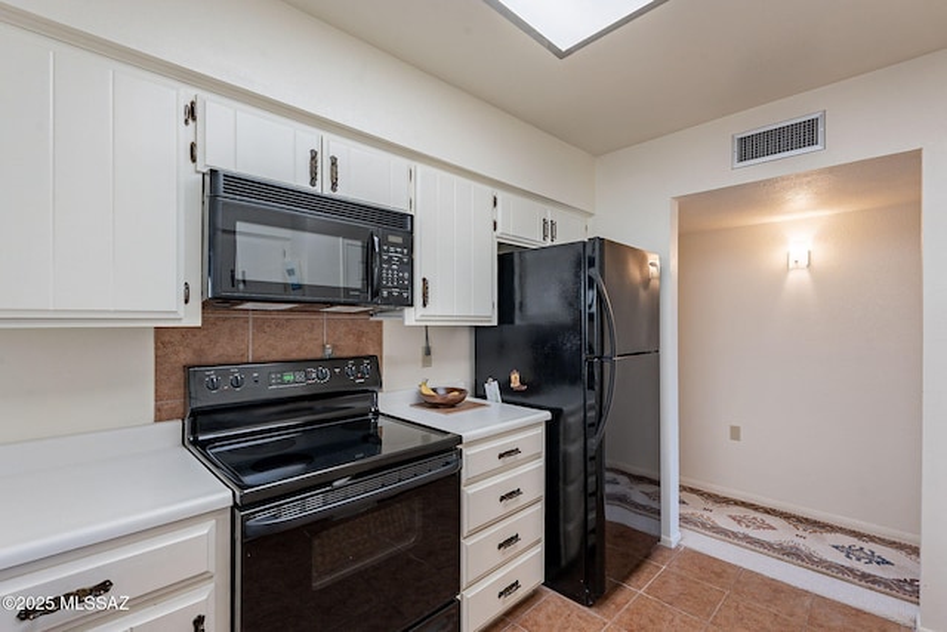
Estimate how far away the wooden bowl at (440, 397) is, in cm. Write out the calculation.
Edges: (419, 398), (467, 396)
True span: about 23.9 cm
Span in the image = sqrt((467 - 419)^2 + (398 - 396)^2) = 48 px
Focal length: about 450 px
Depth = focal length * true span / span in the image = 450 * 23.9 / 48 = 224.1 cm
